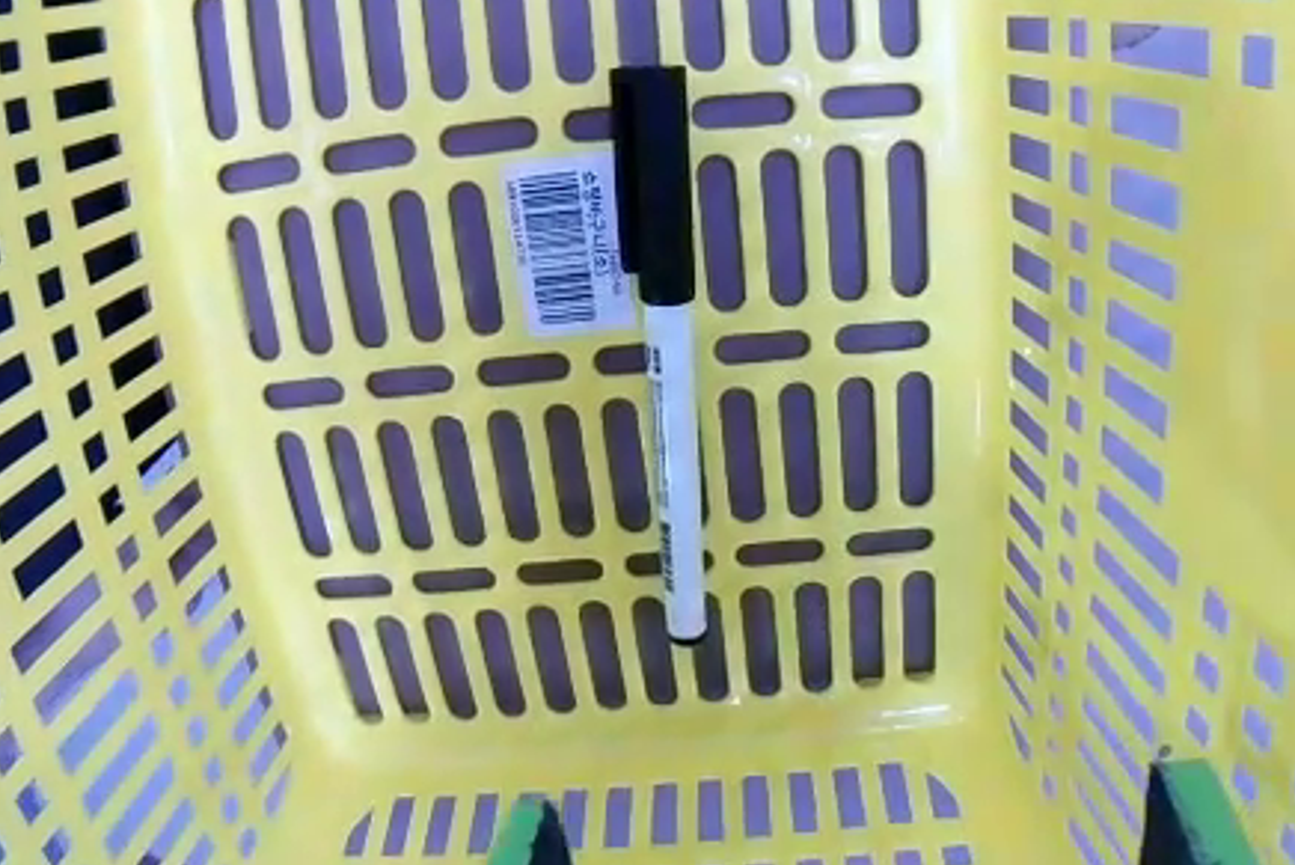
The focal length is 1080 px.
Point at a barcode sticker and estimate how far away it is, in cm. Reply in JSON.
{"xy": [559, 248], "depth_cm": 22.9}
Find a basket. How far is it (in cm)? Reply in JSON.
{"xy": [25, 349], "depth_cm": 16.9}
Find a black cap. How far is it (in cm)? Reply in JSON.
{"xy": [654, 188], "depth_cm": 21.4}
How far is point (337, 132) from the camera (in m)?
0.215
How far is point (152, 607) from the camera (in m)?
0.211
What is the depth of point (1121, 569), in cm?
19.3
